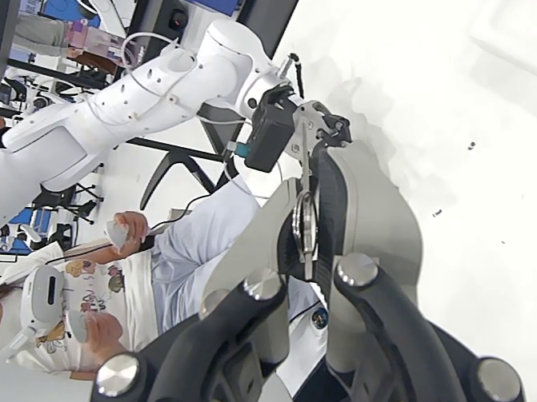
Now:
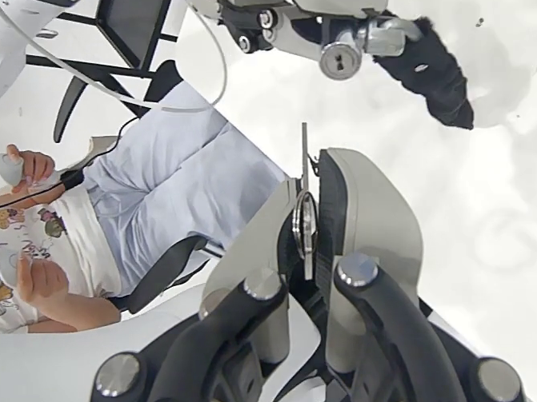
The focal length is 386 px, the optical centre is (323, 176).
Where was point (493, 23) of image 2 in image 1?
[483, 148]
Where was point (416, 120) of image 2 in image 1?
hidden
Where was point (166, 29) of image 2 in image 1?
hidden
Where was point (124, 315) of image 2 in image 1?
hidden
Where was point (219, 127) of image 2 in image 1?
hidden
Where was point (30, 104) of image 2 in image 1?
[148, 172]
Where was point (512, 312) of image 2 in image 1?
out of view
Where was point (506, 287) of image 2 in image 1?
out of view
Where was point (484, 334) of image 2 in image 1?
out of view
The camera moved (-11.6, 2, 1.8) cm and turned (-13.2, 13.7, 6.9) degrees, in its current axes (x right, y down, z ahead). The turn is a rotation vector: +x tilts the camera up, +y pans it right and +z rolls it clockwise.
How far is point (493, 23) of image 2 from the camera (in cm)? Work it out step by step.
Match in image 1: (483, 148)
Lens distortion: small
Without the rotation = (483, 148) rotated by (13.2, -13.7, -6.9) degrees = (378, 47)
Disparity in x = 378 - 493 = -115 px
Pixels from centre = 378 - 323 = 55 px
Depth = (focal length * move right - pixels from centre * move ahead) / disparity = (386 * (-11.6) - 55 * 1.8) / (-115) = (-4477.6 - 99) / (-115) = -4576.6 / (-115) = 39.8 cm
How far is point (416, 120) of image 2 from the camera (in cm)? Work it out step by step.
Match in image 1: hidden, so can't triangulate
Depth: about 44.9 cm
